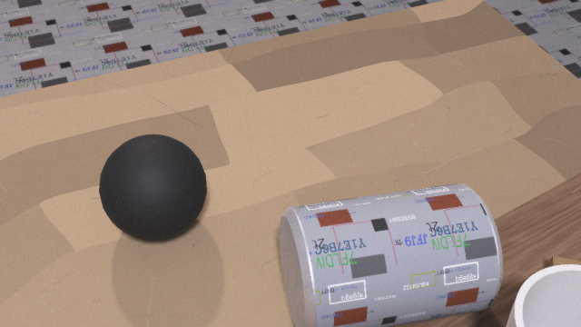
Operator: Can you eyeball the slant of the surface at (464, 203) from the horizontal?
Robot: 4 degrees.
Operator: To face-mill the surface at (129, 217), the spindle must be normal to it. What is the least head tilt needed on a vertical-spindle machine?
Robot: 79 degrees.
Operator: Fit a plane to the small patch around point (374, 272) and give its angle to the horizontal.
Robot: 45 degrees.
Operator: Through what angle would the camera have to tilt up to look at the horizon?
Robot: 44 degrees.
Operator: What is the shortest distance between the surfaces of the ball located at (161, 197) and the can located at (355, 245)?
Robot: 0.054 m.
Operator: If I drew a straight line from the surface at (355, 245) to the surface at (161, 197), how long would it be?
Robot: 0.121 m.
